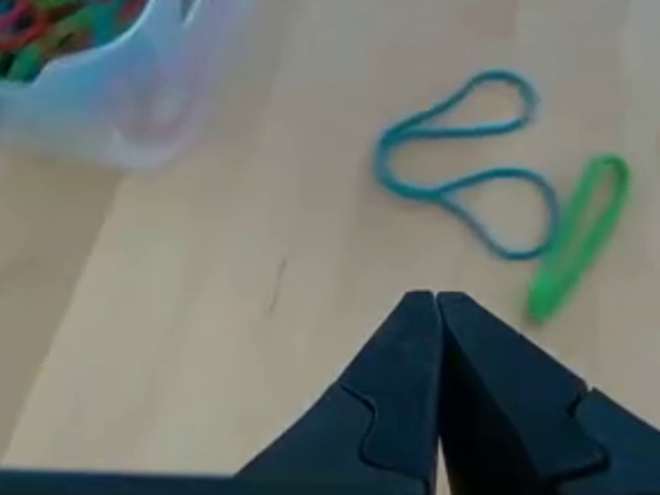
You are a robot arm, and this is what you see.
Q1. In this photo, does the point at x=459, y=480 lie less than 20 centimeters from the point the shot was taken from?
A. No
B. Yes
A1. B

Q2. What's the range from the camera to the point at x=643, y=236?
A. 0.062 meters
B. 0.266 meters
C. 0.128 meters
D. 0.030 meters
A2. B

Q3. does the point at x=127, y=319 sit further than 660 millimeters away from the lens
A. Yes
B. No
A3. B

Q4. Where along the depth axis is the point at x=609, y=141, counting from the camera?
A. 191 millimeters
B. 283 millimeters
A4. B

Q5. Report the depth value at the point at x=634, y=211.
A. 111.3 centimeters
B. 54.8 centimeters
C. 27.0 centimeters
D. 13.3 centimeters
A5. C

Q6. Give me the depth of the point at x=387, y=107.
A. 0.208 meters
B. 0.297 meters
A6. B

